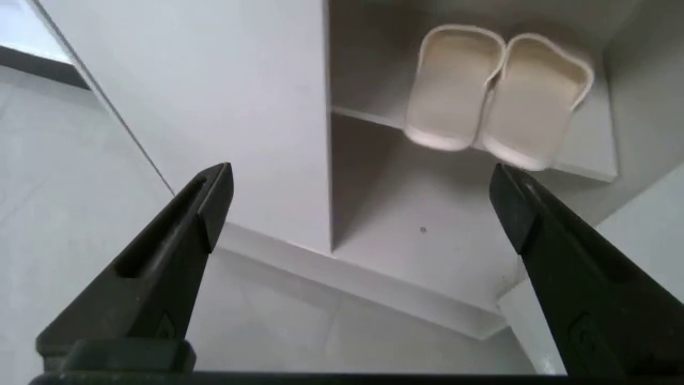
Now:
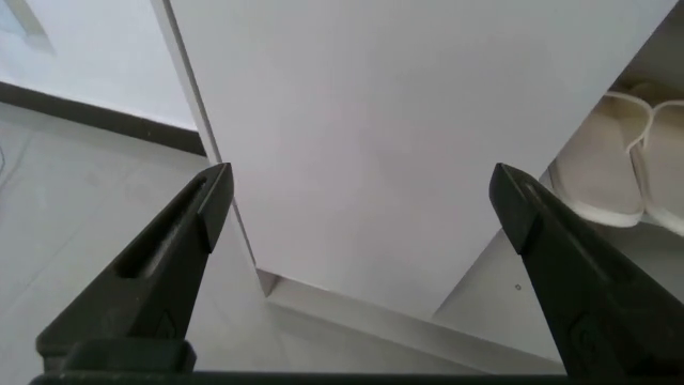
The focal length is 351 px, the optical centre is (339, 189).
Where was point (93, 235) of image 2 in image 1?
[60, 183]
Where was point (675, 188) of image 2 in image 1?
[516, 118]
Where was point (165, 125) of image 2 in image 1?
hidden
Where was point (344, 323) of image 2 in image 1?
[272, 264]
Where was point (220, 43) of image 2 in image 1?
out of view
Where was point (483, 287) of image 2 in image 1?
[387, 228]
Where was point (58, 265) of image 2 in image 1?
[28, 208]
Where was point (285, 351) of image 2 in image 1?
[218, 287]
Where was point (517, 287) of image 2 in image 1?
[422, 229]
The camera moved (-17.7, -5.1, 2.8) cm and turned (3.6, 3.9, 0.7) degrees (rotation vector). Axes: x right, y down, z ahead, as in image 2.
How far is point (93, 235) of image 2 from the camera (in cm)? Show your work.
Same point in image 1: (60, 183)
Lens distortion: small
Without the rotation = (60, 183) rotated by (-3.6, -3.9, -0.7) degrees = (18, 209)
Disparity in x = 18 - 93 = -75 px
Pixels from centre = 18 - 339 = -321 px
Depth = (focal length * move right - pixels from centre * move ahead) / disparity = (351 * (-17.7) - (-321) * 2.8) / (-75) = (-6212.7 - (-898.8)) / (-75) = -5313.9 / (-75) = 70.9 cm
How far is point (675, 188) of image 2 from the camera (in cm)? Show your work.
Same point in image 1: (516, 118)
Lens distortion: small
Without the rotation = (516, 118) rotated by (-3.6, -3.9, -0.7) degrees = (485, 141)
Disparity in x = 485 - 675 = -190 px
Pixels from centre = 485 - 339 = 146 px
Depth = (focal length * move right - pixels from centre * move ahead) / disparity = (351 * (-17.7) - 146 * 2.8) / (-190) = (-6212.7 - 408.8) / (-190) = -6621.5 / (-190) = 34.9 cm
